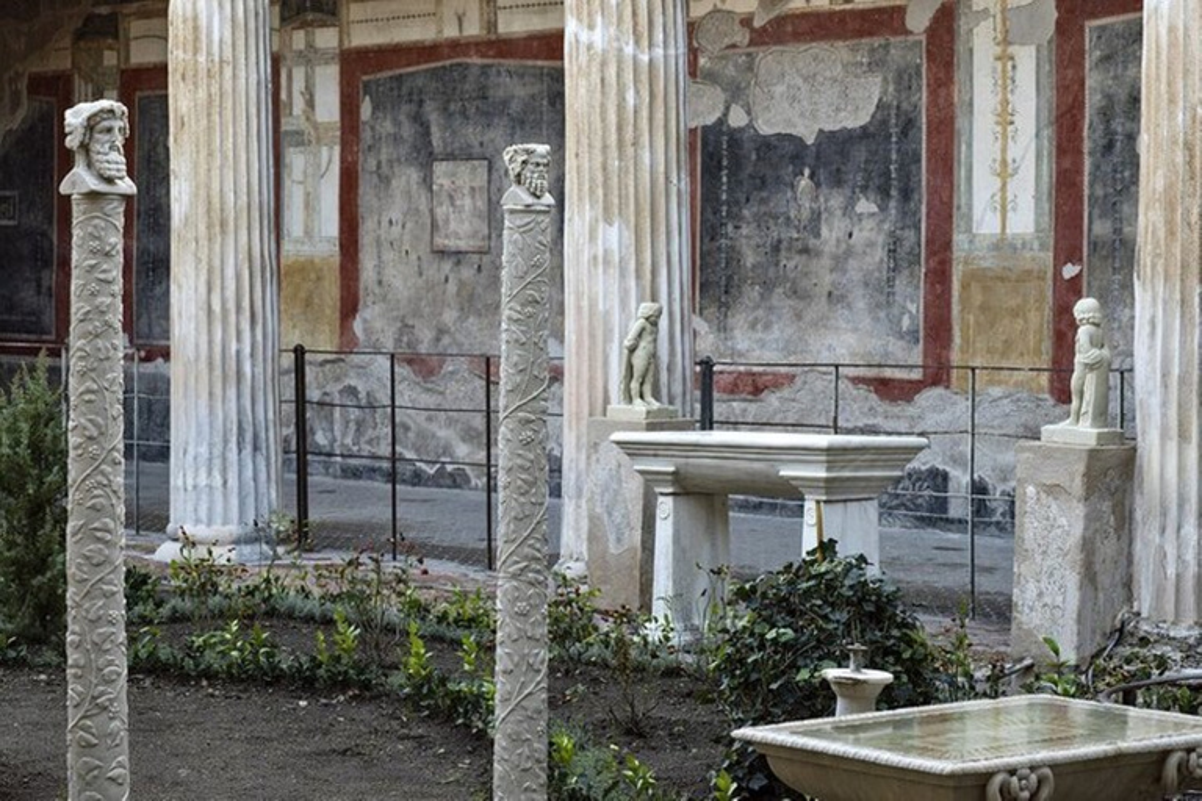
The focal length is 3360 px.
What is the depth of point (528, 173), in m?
8.843
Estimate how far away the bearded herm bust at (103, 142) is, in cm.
807.7
